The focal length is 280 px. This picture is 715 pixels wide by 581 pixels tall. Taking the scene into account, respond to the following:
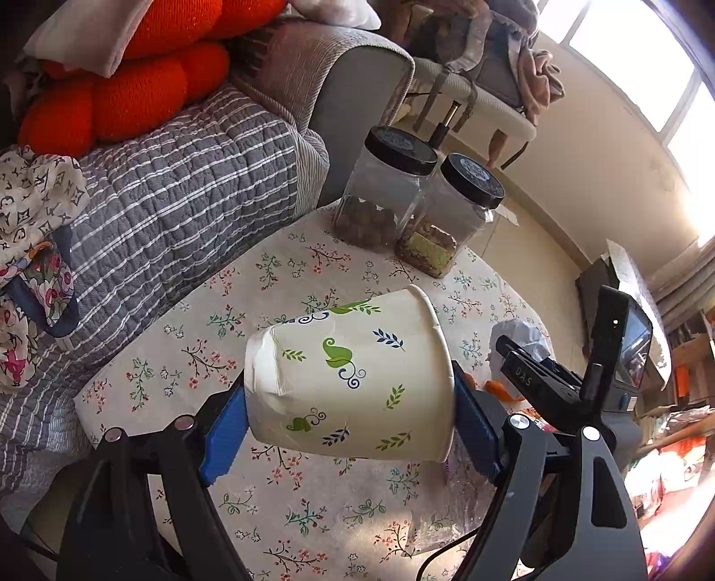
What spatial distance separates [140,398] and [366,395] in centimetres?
24.3

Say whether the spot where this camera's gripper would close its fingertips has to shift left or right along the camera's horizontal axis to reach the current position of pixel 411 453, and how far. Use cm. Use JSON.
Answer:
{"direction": "right", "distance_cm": 2.4}

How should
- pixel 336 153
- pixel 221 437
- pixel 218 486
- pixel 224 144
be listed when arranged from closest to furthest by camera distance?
pixel 221 437
pixel 218 486
pixel 224 144
pixel 336 153

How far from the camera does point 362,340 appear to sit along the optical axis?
10.7 cm

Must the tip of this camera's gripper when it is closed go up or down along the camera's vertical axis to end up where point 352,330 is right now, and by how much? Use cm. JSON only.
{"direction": "up", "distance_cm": 2.1}

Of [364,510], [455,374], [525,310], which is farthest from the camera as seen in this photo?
[525,310]

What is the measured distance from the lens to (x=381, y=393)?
0.313 ft

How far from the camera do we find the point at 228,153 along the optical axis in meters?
0.24

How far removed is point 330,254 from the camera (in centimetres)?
35.8

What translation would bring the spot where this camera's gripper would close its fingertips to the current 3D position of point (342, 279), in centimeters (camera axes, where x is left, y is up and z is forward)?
(1.2, 5.6, 21.8)

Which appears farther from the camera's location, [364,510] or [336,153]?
[336,153]

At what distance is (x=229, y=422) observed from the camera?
0.08m

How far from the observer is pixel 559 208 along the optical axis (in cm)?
127.3

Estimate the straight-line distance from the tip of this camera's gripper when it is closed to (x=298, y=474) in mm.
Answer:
165

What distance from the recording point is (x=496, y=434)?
0.07 meters

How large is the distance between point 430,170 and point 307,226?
0.597 feet

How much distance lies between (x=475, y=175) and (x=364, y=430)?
0.33m

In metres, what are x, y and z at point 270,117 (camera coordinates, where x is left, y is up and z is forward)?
(0.099, 0.214, 0.270)

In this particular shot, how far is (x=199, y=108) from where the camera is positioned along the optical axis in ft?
0.83

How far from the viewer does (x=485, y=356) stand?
0.36 metres

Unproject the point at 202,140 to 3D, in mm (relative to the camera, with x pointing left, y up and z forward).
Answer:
(158, 164, 226)

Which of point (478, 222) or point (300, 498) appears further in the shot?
point (478, 222)

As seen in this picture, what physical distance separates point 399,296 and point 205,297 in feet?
0.78

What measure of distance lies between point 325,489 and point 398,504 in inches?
3.15

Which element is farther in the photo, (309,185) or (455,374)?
(309,185)

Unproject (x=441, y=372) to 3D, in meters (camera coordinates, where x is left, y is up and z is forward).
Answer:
(-0.034, -0.029, 0.098)

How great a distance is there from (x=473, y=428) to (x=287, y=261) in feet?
0.98
